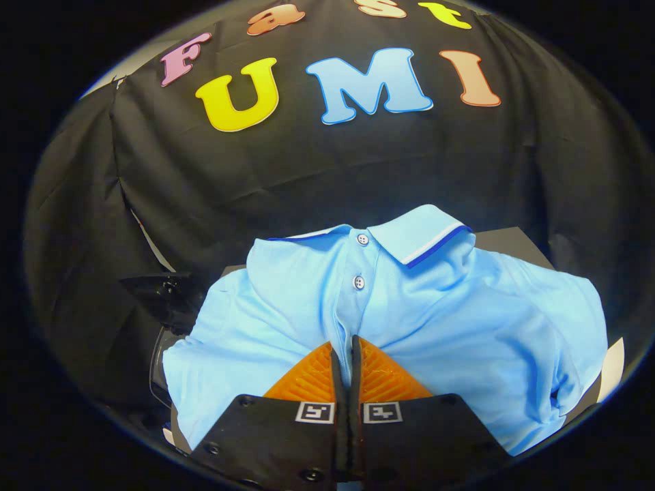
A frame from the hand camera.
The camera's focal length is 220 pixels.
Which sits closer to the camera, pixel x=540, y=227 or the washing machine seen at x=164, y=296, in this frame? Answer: washing machine seen at x=164, y=296
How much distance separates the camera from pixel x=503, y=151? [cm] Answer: 54.0
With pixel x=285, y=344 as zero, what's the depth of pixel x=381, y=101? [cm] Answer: 39.2
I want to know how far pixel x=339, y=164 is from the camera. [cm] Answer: 69.8
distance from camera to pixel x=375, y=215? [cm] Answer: 79.9
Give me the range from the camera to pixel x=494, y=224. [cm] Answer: 73.6
